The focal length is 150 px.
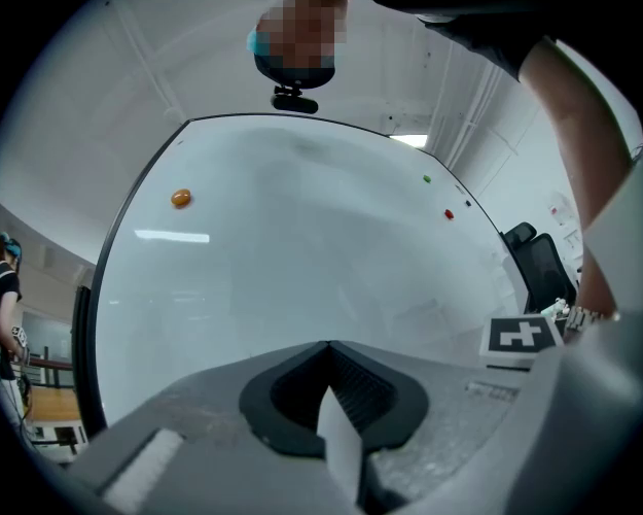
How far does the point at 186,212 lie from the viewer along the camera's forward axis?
0.531 feet

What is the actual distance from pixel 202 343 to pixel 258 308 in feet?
0.20

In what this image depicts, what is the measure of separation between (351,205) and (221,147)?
0.950 ft

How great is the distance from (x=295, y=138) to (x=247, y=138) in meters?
0.12

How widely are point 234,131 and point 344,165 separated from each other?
29.2cm

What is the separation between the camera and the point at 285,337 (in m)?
0.13

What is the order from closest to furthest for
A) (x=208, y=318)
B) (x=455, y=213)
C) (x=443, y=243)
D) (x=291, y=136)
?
(x=208, y=318)
(x=443, y=243)
(x=291, y=136)
(x=455, y=213)

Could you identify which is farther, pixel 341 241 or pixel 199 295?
pixel 341 241

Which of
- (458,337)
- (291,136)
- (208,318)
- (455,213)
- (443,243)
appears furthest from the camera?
(455,213)

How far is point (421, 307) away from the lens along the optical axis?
0.588 ft

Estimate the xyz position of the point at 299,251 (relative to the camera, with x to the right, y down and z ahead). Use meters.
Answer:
(-0.024, -0.006, 0.175)

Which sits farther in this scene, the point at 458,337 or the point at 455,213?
the point at 455,213

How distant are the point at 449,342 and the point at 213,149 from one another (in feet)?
1.73

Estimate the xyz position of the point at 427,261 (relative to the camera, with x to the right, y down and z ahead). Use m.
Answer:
(0.174, 0.005, 0.226)

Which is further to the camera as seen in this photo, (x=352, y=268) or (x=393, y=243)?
(x=393, y=243)

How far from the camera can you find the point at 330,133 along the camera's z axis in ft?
1.32

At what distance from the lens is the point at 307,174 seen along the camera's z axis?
254mm

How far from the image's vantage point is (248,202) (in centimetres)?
19.3

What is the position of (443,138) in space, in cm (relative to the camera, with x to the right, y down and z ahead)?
(224.9, -221.9, 200.9)

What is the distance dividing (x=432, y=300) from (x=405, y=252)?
0.08m

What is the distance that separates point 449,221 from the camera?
32.4cm

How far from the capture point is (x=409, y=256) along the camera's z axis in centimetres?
21.8

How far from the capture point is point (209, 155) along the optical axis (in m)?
0.23
